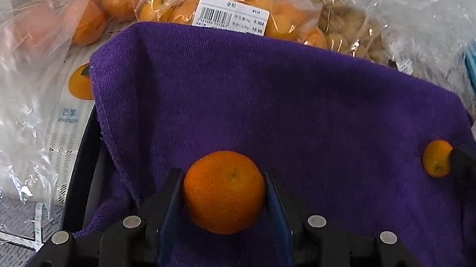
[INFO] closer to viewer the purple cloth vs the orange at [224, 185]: the orange
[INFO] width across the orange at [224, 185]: 1.4 in
